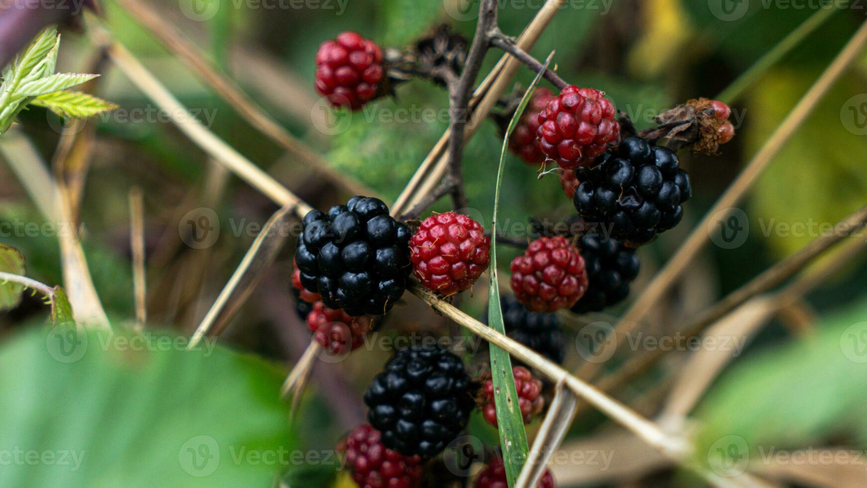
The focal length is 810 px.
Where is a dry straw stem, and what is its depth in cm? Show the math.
Pixel: (426, 296)
Endpoints: (109, 53), (682, 456)
Apparent span = sqrt((682 - 109)**2 + (456 - 53)**2) = 701 px
Real span ~ 11.9 cm
Depth = focal length * real span / apparent span = 810 * 11.9 / 701 = 13.8 cm
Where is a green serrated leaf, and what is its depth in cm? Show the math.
Pixel: (73, 104)
Endpoints: (33, 100), (116, 107)
Apparent span = sqrt((116 - 33)**2 + (107 - 100)**2) = 83 px
Real span ~ 1.4 cm
Depth = focal length * real span / apparent span = 810 * 1.4 / 83 = 13.7 cm
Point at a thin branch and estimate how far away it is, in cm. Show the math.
Pixel: (138, 254)
Endpoints: (134, 186), (141, 327)
Apparent span = sqrt((141 - 134)**2 + (327 - 186)**2) = 141 px
Real span ~ 3.5 cm
Depth = focal length * real span / apparent span = 810 * 3.5 / 141 = 20.1 cm
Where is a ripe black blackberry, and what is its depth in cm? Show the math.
Pixel: (355, 257)
Endpoints: (316, 210), (391, 306)
Apparent span = sqrt((391 - 316)**2 + (306 - 210)**2) = 122 px
Real span ~ 1.9 cm
Depth = focal length * real span / apparent span = 810 * 1.9 / 122 = 12.6 cm
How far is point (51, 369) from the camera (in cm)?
11.5
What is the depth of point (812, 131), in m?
0.232
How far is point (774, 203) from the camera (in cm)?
23.0
